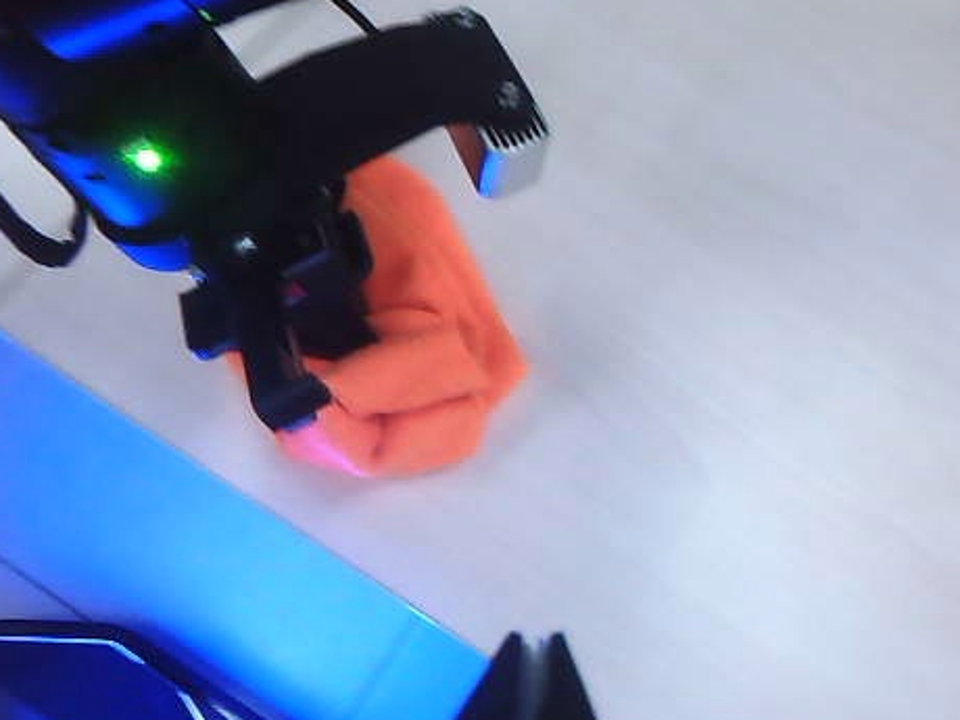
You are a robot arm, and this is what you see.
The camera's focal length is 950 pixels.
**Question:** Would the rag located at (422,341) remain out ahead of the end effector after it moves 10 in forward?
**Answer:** no

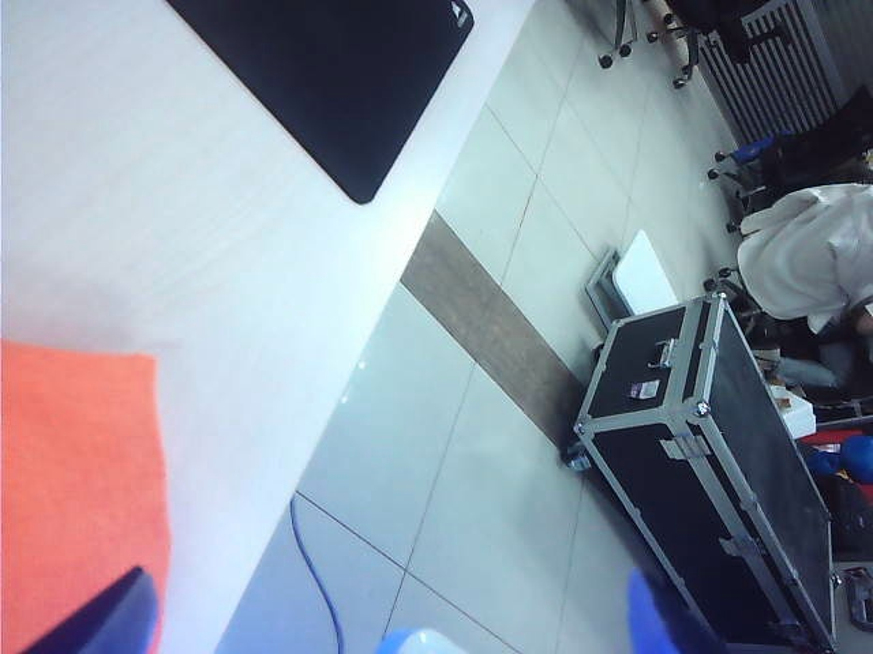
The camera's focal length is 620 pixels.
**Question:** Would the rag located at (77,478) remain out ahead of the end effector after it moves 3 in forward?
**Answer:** yes

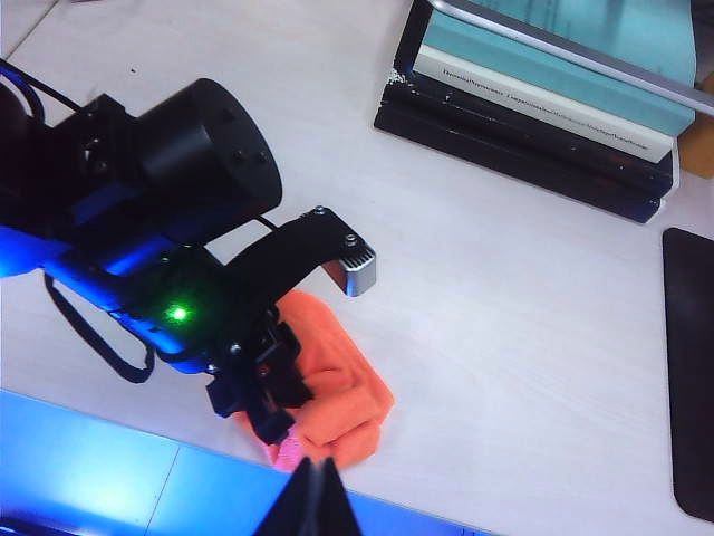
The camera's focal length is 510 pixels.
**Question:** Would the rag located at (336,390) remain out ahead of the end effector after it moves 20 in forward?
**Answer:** no

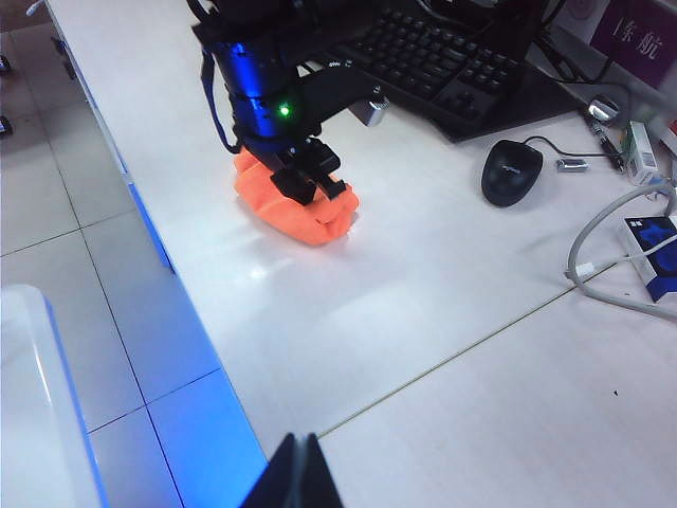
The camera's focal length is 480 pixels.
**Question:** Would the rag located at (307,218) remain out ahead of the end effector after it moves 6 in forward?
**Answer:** yes

